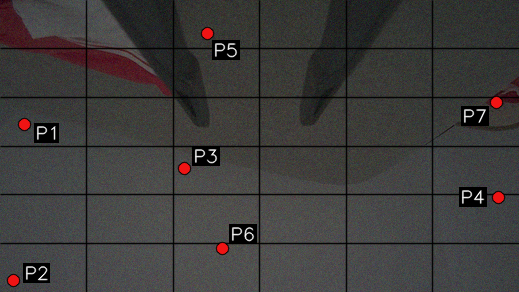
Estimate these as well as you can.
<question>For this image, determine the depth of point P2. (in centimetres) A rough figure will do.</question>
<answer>Seen from the camera, point P2 lies at a depth of 42 centimeters.</answer>
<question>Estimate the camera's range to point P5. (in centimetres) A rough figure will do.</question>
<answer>In this image, the depth of point P5 is roughly 23 centimeters.</answer>
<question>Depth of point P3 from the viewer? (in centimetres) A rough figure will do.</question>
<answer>The depth of point P3 is 63 centimeters.</answer>
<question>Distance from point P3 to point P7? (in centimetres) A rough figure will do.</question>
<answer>Going straight from point P7 to point P3 covers 82 centimeters.</answer>
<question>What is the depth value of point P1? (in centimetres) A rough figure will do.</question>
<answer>Point P1 sits 64 centimeters from the camera.</answer>
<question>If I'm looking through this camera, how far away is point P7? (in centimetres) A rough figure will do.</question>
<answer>Point P7 sits 57 centimeters from the camera.</answer>
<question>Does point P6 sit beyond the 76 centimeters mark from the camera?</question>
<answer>no</answer>
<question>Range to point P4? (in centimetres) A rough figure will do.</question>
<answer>From the lens, point P4 is about 54 centimeters away.</answer>
